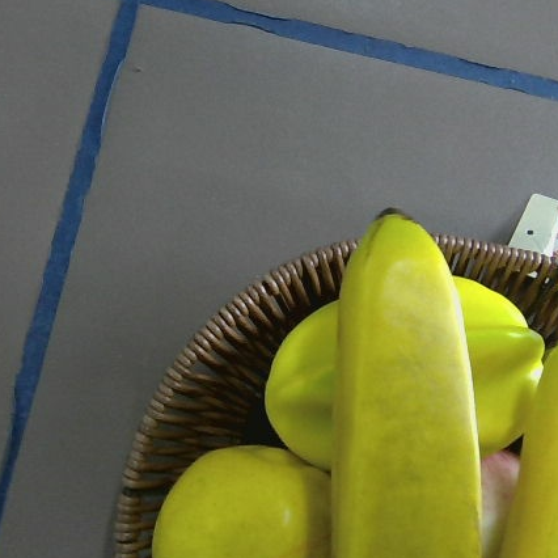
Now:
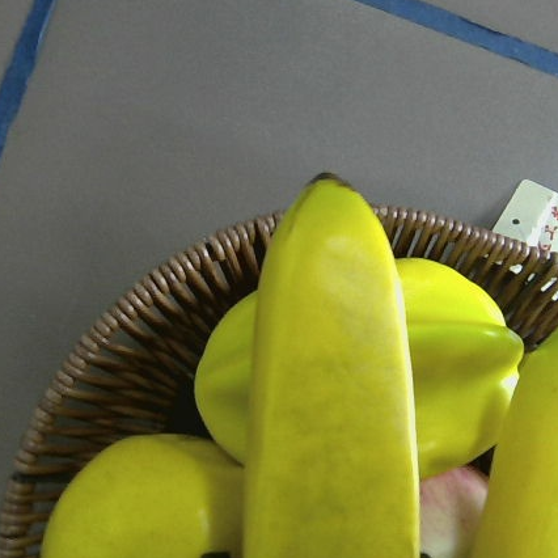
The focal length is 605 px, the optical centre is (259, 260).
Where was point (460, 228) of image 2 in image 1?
[478, 246]
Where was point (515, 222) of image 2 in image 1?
[529, 232]
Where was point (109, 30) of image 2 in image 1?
[159, 108]
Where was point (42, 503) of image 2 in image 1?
[147, 513]
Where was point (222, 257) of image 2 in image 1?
[276, 291]
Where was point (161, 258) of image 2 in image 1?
[225, 297]
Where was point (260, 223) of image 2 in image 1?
[305, 259]
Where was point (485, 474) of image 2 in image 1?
[517, 453]
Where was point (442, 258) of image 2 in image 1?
[465, 273]
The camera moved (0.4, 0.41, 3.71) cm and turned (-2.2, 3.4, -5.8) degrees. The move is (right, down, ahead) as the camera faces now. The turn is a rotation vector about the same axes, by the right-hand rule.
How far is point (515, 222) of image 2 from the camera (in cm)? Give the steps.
Same point in image 1: (529, 232)
Lens distortion: small
With the camera's turn undone = (529, 232) rotated by (2.2, -3.4, 5.8) degrees = (490, 235)
Parallax in x = 490 - 515 = -25 px
Pixels from centre = 490 - 259 = 231 px
Depth = (focal length * move right - pixels from centre * move ahead) / parallax = (605 * 0.4 - 231 * 3.71) / (-25) = (242 - 857.01) / (-25) = -615.01 / (-25) = 24.6 cm
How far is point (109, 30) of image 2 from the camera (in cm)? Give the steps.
Same point in image 1: (159, 108)
Lens distortion: small
With the camera's turn undone = (159, 108) rotated by (2.2, -3.4, 5.8) degrees = (138, 70)
Parallax in y = 70 - 30 = 40 px
Pixels from centre = 70 - 260 = -190 px
Depth = (focal length * move down - pixels from centre * move ahead) / parallax = (605 * 0.41 - (-190) * 3.71) / 40 = (248.05 - (-704.9)) / 40 = 952.95 / 40 = 23.8 cm
